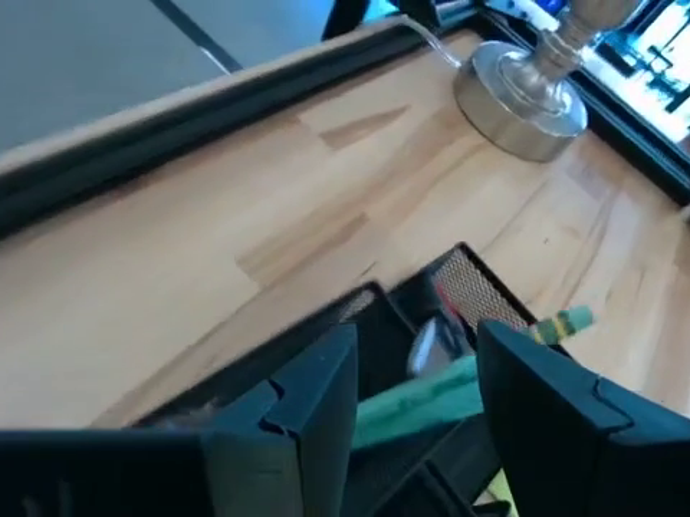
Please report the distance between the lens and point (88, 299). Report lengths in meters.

Depth: 0.223 m.

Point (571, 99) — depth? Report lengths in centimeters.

Somewhere near 43.0 cm.

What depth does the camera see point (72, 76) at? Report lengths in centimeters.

About 137.4 cm.

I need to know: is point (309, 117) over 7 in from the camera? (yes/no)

Yes

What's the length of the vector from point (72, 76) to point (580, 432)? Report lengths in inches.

64.3 in or so.

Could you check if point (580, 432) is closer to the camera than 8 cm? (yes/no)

Yes

